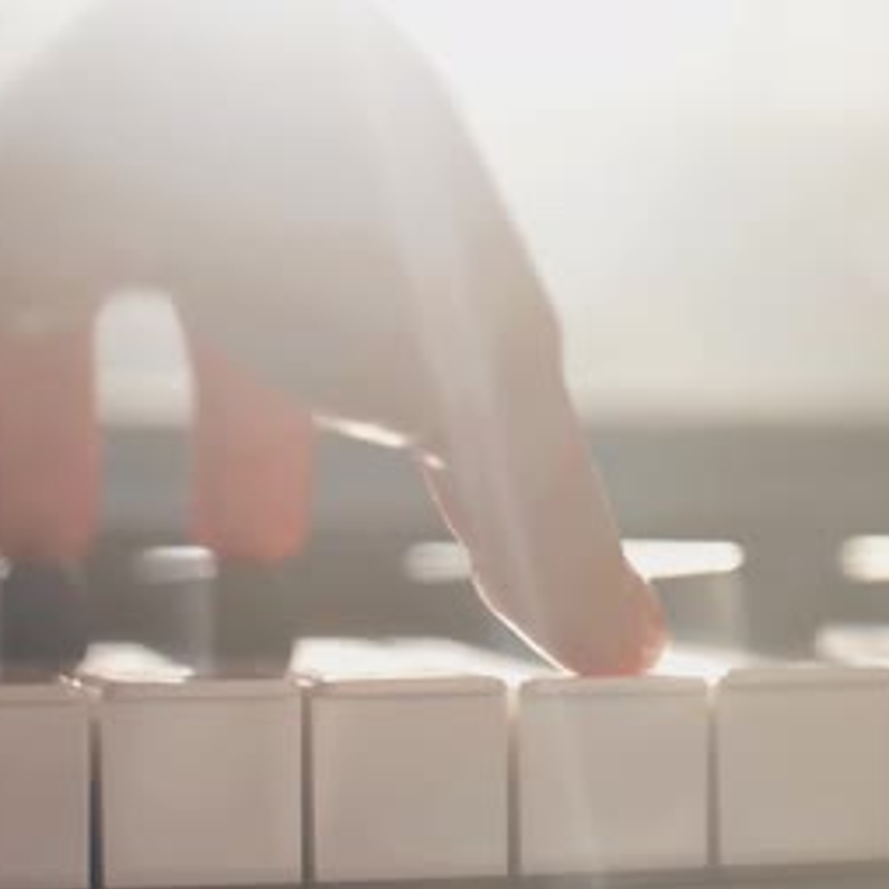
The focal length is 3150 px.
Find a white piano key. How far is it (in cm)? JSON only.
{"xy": [201, 782], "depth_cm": 32.6}
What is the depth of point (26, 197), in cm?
36.1
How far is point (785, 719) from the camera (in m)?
0.336
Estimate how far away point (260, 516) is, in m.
0.478
